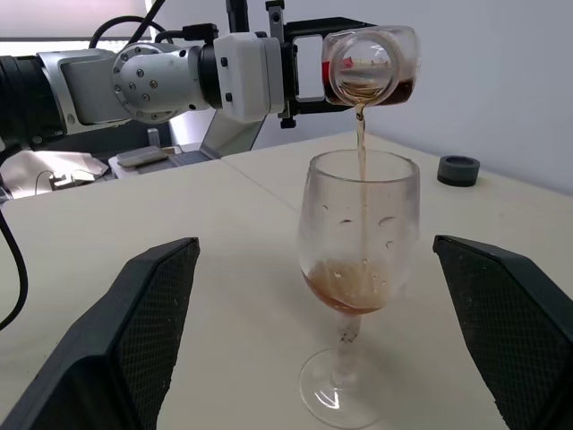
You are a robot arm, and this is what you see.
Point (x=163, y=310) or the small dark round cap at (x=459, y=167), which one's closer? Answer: point (x=163, y=310)
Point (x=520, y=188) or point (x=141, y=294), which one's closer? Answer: point (x=141, y=294)
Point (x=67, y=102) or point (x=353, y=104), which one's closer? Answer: point (x=353, y=104)
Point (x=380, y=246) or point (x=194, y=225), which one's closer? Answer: point (x=380, y=246)
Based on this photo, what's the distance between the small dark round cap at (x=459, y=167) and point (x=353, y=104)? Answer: about 443 mm
